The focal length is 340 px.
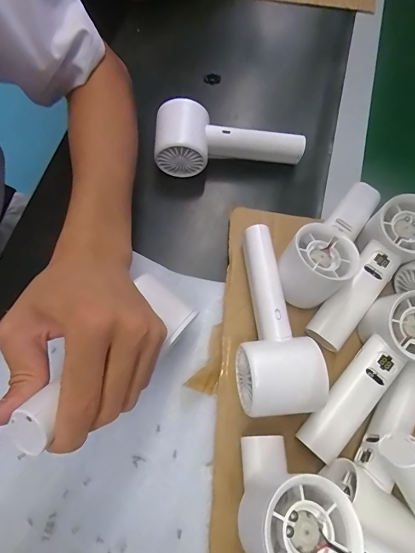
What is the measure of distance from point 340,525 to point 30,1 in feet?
1.34

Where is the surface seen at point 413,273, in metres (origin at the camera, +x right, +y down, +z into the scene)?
(0.186, -0.002, 0.308)

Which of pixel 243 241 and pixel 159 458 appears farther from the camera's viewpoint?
pixel 243 241

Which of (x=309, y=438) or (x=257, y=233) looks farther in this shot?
(x=257, y=233)

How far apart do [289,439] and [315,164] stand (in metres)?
0.29

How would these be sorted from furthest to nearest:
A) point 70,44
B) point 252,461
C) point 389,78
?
point 389,78 > point 70,44 > point 252,461

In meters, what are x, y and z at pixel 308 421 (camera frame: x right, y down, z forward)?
(0.080, 0.114, 0.269)

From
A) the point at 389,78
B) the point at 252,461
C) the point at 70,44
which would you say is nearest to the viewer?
the point at 252,461

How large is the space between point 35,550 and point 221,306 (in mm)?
233

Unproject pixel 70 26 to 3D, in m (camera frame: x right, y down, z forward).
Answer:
(-0.113, -0.205, 0.281)

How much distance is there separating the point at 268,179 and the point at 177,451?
29.4cm

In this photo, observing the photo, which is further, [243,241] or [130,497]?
[243,241]

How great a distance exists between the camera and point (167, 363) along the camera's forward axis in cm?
30.5

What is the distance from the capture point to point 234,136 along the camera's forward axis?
359 millimetres

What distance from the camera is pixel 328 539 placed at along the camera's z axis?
0.633 feet

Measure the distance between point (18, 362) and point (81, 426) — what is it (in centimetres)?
5.0

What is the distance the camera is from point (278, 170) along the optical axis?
39.1 centimetres

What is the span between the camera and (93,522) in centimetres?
25.9

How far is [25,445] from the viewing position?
182 mm

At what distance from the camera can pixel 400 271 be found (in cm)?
32.1

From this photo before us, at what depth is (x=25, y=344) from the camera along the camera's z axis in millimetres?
193

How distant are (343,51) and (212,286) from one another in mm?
377

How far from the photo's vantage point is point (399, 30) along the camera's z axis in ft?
2.59
